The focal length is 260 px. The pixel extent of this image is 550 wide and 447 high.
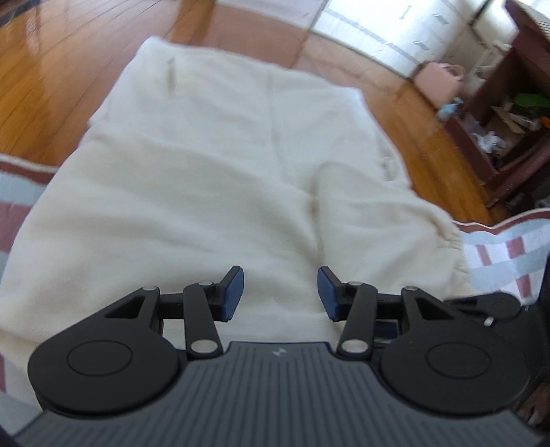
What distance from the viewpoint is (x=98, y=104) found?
8.90 inches

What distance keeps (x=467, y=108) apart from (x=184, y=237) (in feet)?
3.861

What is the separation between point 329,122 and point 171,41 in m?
0.344

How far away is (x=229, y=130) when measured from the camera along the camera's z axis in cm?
28.3

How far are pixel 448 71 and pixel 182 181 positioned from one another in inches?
54.19

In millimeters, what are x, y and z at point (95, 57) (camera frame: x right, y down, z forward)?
(-300, -277, 267)

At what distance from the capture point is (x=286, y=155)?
297 millimetres

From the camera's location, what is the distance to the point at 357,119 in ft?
1.453

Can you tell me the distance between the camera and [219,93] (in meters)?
0.318

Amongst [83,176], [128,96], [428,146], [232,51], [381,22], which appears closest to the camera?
[83,176]

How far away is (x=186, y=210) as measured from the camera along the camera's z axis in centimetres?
21.0

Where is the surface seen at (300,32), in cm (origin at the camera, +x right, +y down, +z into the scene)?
(7.8, -70.7, 73.4)

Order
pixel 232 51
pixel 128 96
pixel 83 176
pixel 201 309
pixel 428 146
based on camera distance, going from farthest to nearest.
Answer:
pixel 428 146 > pixel 232 51 > pixel 128 96 > pixel 83 176 > pixel 201 309

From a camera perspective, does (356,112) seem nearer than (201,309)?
No

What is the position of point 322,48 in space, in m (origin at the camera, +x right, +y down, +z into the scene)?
(0.142, -0.581, 0.683)

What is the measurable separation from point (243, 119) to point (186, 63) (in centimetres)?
16.7

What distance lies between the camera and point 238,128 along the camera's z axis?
29.2 centimetres

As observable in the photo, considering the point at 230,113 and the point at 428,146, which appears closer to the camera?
the point at 230,113

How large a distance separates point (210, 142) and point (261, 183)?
7.5cm

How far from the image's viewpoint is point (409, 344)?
61 millimetres

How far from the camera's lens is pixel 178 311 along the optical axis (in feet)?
0.285

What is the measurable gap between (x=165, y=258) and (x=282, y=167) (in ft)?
0.534

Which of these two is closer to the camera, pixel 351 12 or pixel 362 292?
pixel 362 292
